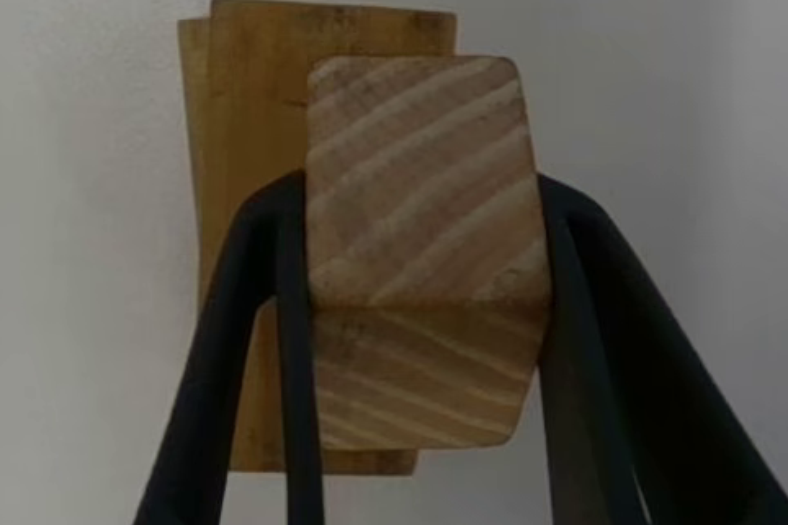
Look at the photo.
Let's figure out how wide the block at [424, 211] is.
=> The block at [424, 211]: about 0.025 m.
Whats the length of the block at [424, 211]
=> 0.045 m or so.
Find the distance between the block at [424, 211] and the camera.
=> Looks like 0.111 m.
